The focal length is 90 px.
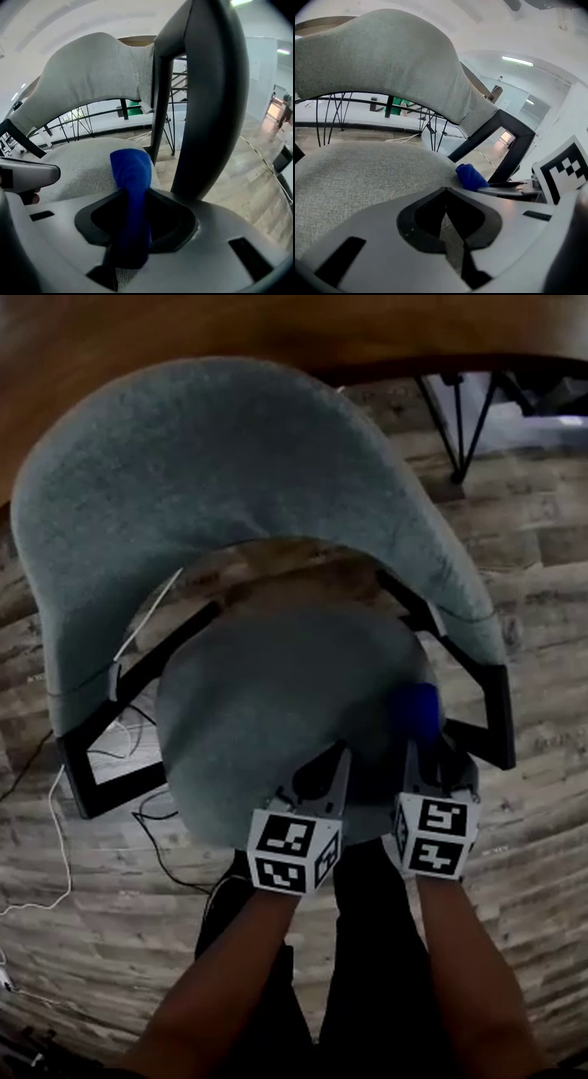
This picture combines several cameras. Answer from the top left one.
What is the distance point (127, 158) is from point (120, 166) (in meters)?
0.016

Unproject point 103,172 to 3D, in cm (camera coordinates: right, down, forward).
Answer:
(-7.7, 4.9, 14.1)

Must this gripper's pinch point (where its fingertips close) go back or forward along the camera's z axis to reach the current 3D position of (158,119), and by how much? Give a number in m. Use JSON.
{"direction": "forward", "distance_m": 0.042}

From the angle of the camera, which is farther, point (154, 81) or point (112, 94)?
point (112, 94)

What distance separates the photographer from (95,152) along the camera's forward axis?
187 mm

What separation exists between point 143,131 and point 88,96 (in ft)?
2.585

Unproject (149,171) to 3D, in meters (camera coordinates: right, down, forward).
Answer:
(0.004, 0.035, 0.117)

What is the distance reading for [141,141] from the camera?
0.889 m

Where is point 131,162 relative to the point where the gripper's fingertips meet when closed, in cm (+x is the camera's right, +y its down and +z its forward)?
(-0.2, -3.1, 1.2)

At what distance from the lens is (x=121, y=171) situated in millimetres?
113

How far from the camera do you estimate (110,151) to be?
0.619 ft

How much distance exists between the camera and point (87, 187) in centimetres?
11.6

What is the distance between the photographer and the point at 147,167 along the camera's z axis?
120 mm

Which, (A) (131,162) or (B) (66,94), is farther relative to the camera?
(B) (66,94)

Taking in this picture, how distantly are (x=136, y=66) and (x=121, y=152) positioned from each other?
16.8cm

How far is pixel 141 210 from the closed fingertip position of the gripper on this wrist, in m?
0.031

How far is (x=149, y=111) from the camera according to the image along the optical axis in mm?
164

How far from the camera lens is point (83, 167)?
150 millimetres

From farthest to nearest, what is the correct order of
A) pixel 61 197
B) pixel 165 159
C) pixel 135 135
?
1. pixel 135 135
2. pixel 165 159
3. pixel 61 197

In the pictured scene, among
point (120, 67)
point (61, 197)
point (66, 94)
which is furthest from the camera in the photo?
point (66, 94)

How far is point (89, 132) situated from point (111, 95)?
3.186ft

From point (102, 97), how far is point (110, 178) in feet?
0.840

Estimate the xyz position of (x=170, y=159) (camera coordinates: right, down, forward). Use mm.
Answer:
(204, 107, 715)

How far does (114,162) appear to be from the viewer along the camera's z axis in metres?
0.123

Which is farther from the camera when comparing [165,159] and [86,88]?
[165,159]

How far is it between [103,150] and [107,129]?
2.961 ft

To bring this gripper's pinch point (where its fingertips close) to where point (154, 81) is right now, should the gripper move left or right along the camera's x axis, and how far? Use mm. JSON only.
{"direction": "right", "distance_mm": 33}
